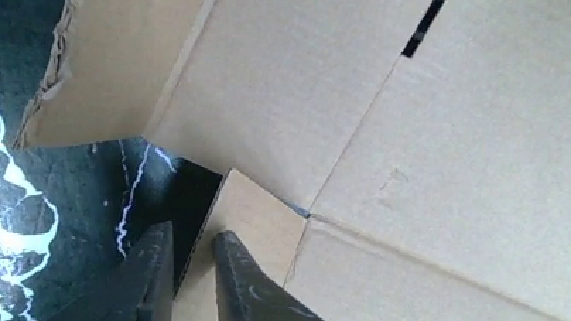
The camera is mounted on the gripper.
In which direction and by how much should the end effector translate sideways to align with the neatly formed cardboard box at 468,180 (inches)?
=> right: 4
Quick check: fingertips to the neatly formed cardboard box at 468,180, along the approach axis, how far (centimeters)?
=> 4
